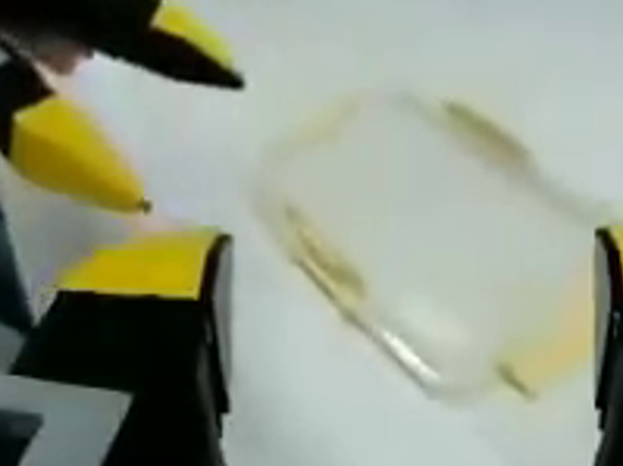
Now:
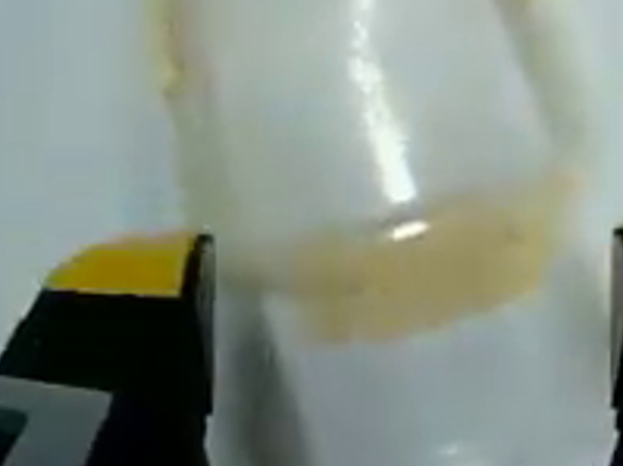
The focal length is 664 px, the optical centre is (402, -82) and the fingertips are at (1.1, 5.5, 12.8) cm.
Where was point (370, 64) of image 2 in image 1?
[473, 261]
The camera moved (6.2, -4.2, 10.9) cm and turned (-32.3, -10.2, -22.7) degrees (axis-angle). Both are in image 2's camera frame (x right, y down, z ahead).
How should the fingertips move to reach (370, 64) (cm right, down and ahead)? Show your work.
Match in image 1: (473, 261)
Lens distortion: too large to triangulate
Estimated depth ≈ 18.7 cm
Right of the camera = (x − centre x) × depth / focal length = (370 − 402) × 18.7 / 664 = -0.9 cm
Down from the camera = (y − centre y) × depth / focal length = (64 − (-82)) × 18.7 / 664 = 4.1 cm
From the fingertips = (right, down, depth) − fingertips = (-0.9, 4.1, 18.7) − (1.1, 5.5, 12.8) = (-2.0, -1.4, 5.9) cm
Between the fingers? no
